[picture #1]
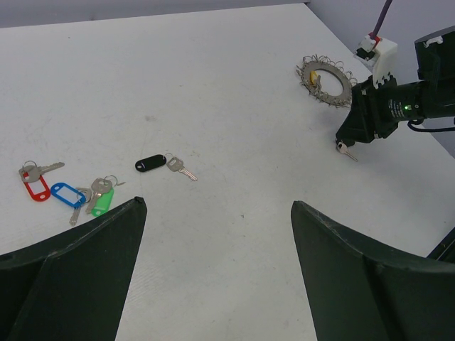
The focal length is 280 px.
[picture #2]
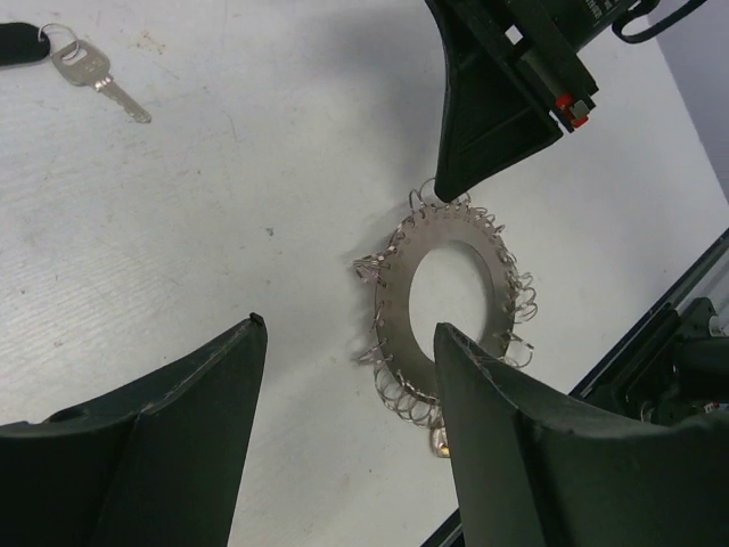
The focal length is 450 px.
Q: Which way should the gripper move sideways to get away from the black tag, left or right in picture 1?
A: right
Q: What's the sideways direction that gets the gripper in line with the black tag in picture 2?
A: left
